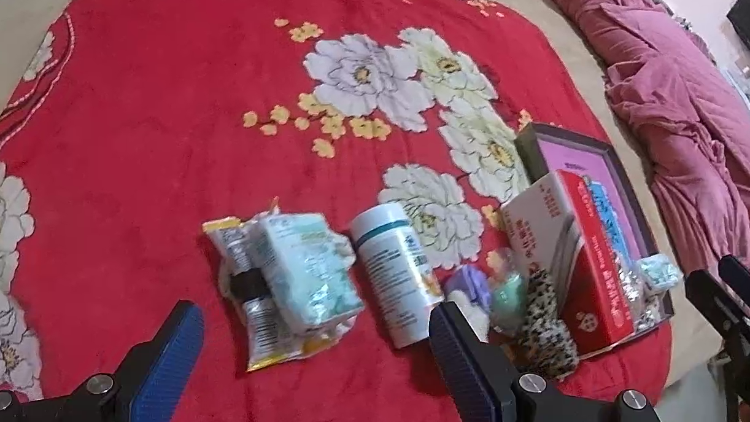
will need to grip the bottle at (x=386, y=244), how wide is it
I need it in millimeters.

46

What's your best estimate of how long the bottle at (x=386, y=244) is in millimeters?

107

